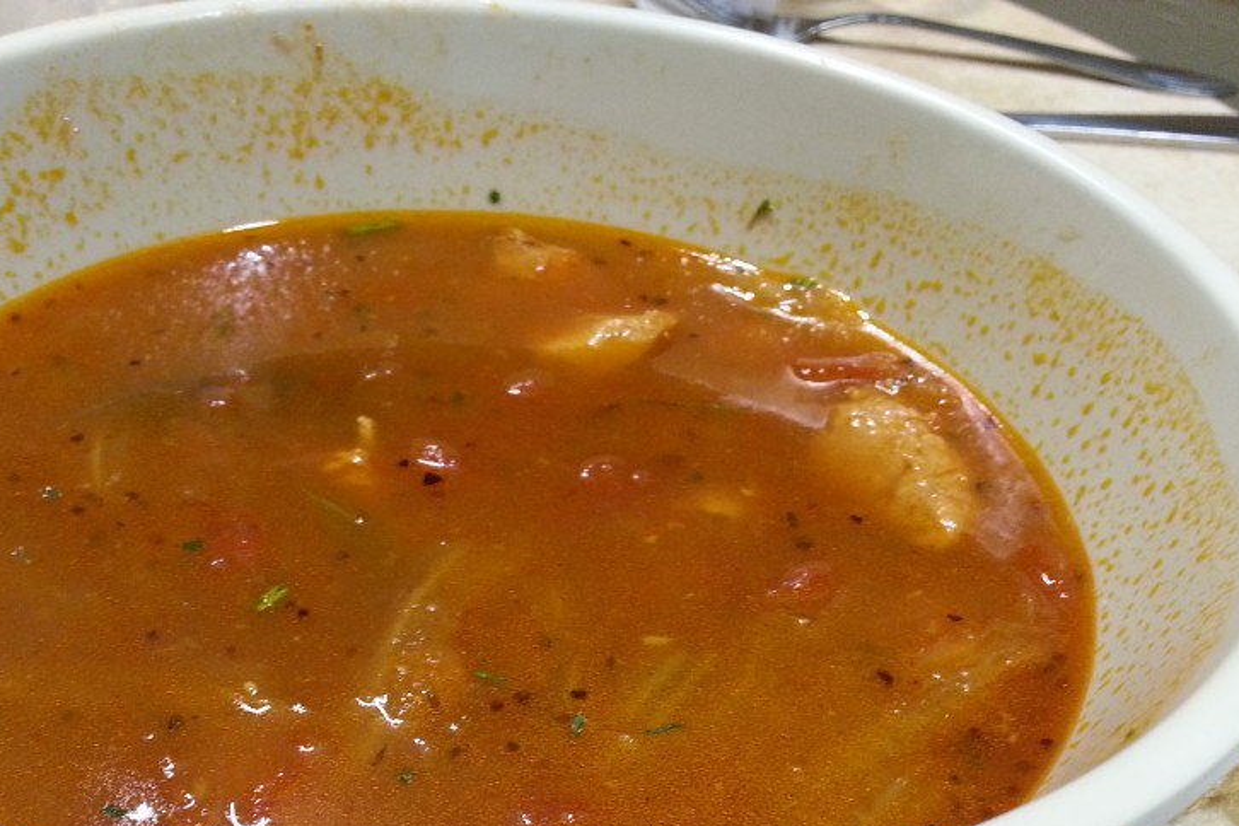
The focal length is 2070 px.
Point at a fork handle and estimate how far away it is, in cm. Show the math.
Position in the image: (1047, 53)
Opposite edges: (809, 24), (1234, 91)
Apparent size = √((1234 - 809)² + (91 - 24)²) = 430 px
Actual size ≈ 10.5 cm
Distance = focal length × actual size / apparent size = 2070 × 10.5 / 430 = 50.5 cm
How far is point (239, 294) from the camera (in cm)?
36.1
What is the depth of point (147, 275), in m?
0.363
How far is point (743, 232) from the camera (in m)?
0.371
